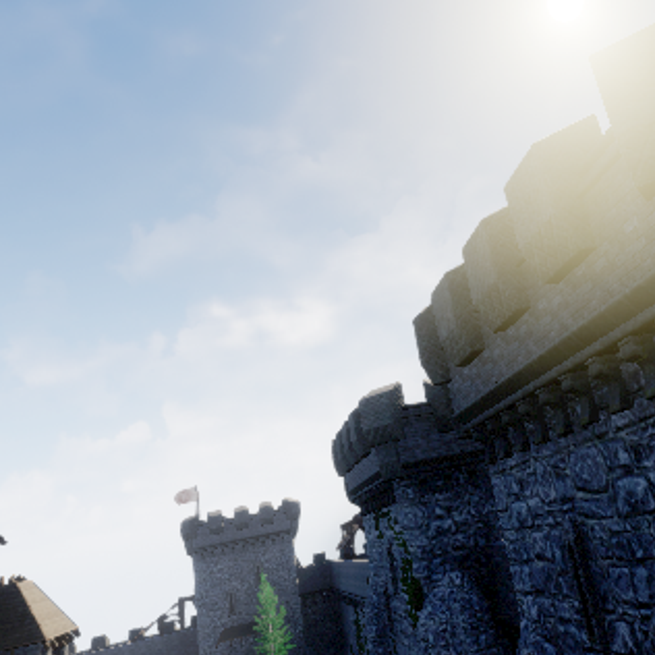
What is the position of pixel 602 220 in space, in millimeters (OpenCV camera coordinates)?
(3840, -1484, 8634)

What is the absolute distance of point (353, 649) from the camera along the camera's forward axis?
6679 centimetres

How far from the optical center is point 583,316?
31.1 feet

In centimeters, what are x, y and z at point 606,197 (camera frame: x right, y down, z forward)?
(383, -177, 846)

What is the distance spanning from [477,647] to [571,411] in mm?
15483

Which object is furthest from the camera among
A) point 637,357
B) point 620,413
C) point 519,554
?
point 519,554

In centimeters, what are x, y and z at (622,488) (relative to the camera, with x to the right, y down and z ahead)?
(458, 246, 986)

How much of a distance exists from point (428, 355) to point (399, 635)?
16.6 metres

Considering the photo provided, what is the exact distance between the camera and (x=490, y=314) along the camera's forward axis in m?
12.2

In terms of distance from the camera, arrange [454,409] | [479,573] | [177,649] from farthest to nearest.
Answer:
1. [177,649]
2. [479,573]
3. [454,409]

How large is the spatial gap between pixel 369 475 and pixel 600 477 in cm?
1817

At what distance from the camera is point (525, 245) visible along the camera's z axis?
10024mm

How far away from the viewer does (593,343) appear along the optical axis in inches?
375

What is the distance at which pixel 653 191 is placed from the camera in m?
7.28

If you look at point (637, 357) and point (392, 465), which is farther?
point (392, 465)

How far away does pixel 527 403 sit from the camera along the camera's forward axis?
12350 millimetres

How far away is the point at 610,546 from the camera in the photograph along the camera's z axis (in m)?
10.5

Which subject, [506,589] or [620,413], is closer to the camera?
[620,413]

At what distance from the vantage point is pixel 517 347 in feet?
39.4

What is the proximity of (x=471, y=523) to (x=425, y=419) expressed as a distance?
4.21 metres

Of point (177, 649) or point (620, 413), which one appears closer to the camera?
point (620, 413)

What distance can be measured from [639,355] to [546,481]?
482cm

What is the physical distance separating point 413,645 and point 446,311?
16.8 metres
